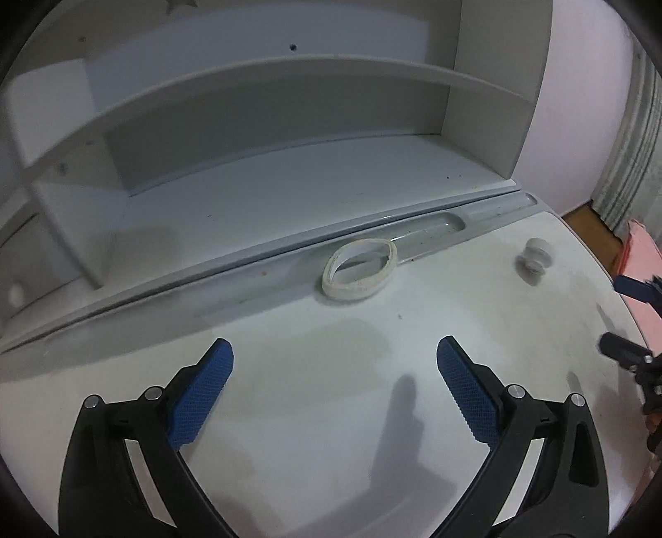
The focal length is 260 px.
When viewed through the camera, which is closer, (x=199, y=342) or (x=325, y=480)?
(x=325, y=480)

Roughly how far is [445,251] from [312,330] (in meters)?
0.124

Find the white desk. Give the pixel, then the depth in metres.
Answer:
(290,435), 0.110 metres

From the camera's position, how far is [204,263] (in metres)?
0.177

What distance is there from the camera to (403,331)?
5.87 inches

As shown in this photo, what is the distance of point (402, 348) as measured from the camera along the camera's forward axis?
0.142 metres

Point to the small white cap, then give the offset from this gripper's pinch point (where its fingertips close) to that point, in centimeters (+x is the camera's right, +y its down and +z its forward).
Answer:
(535,253), offset (17.9, -5.0, 4.1)

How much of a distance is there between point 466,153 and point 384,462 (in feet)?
1.252

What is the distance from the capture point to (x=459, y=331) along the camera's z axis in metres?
0.148

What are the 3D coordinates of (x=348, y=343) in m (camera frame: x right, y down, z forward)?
(0.009, 0.042, 0.145)

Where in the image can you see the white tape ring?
(359,269)

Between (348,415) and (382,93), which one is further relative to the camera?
(382,93)

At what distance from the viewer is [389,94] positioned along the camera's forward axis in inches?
10.64

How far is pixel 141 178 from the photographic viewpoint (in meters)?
0.222

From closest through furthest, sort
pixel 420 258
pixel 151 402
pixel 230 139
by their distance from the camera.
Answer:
pixel 151 402
pixel 420 258
pixel 230 139

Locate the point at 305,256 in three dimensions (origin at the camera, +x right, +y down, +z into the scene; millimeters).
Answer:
(-20, -11, 187)

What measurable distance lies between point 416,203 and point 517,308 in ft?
0.438

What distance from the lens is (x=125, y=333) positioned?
0.138m

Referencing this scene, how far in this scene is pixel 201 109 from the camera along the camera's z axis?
7.98 inches

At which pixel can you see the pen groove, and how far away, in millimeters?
(430, 226), 212 millimeters

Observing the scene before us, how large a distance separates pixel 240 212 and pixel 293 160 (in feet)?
0.340
